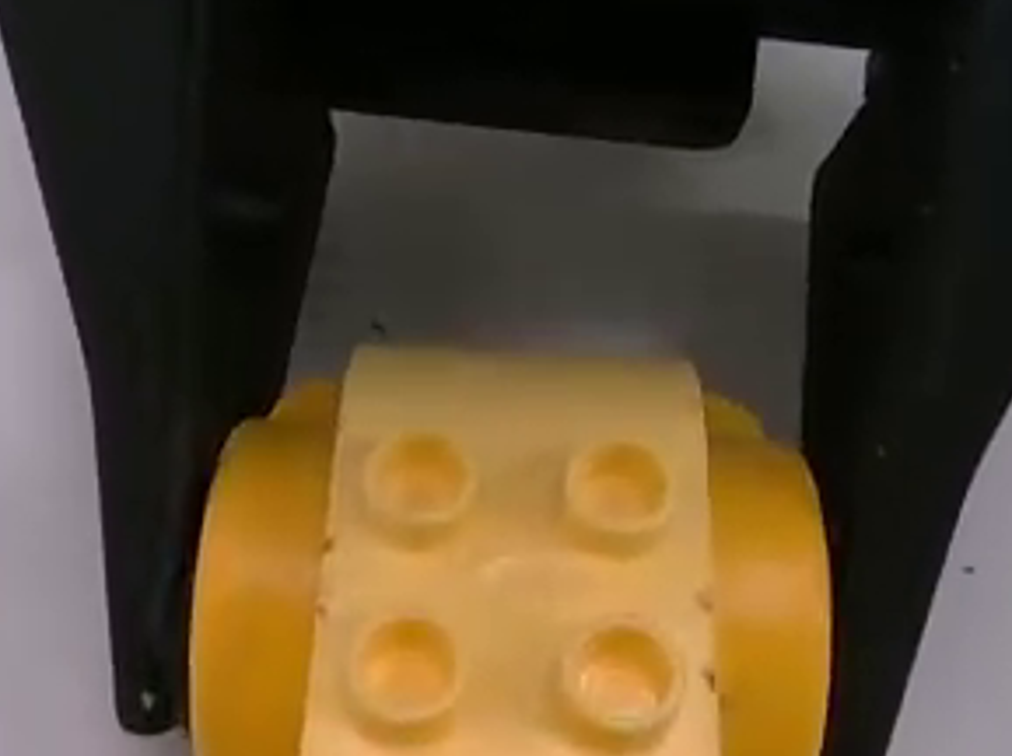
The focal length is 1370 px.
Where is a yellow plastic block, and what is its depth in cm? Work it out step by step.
Position in the image: (516, 593)
Edge pixels: (325, 557), (708, 600)
Span in the image = √((708 - 325)² + (600 - 557)²) = 385 px
True span ≈ 3.1 cm
Depth = focal length · true span / span in the image = 1370 · 3.1 / 385 = 11.0 cm
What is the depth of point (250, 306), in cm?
13.6
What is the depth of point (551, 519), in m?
0.113
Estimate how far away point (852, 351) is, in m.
0.124
